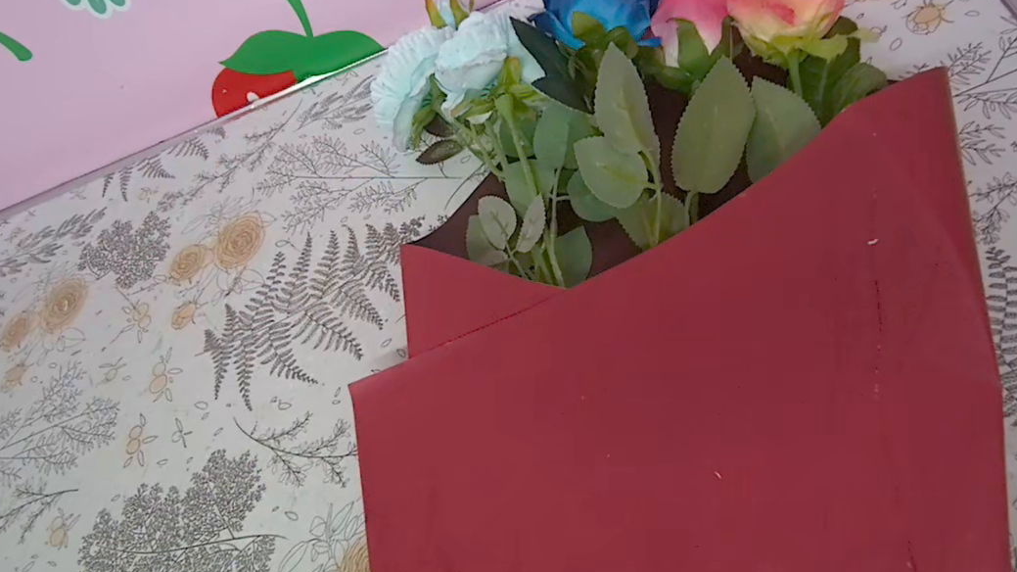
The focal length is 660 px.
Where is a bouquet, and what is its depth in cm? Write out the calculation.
Pixel: (724, 54)
Edge pixels: (428, 163), (853, 24)
Apparent span = sqrt((853 - 428)**2 + (163 - 24)**2) = 447 px
True span ~ 24.9 cm
Depth = focal length * true span / apparent span = 660 * 24.9 / 447 = 36.8 cm
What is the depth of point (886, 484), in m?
0.233
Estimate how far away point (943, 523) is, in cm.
22.2
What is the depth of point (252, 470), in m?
0.363
